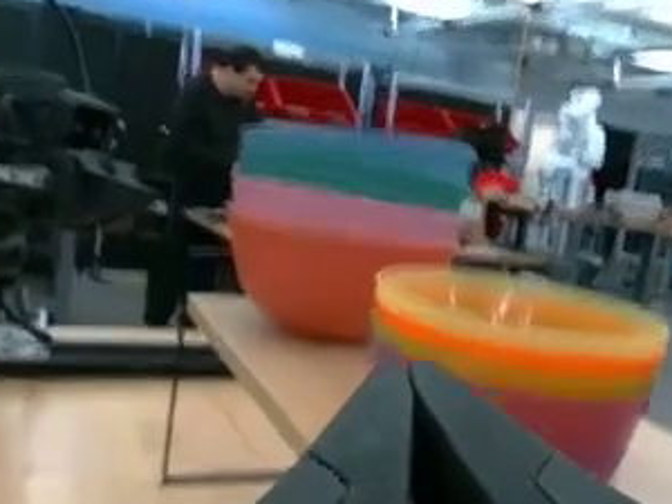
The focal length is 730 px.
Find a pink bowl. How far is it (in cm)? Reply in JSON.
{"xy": [294, 204], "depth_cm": 40.7}
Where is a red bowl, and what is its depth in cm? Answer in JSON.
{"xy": [305, 265], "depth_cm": 41.3}
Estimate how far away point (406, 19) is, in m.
5.26
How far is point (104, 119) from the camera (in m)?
0.63
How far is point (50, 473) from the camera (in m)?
0.54
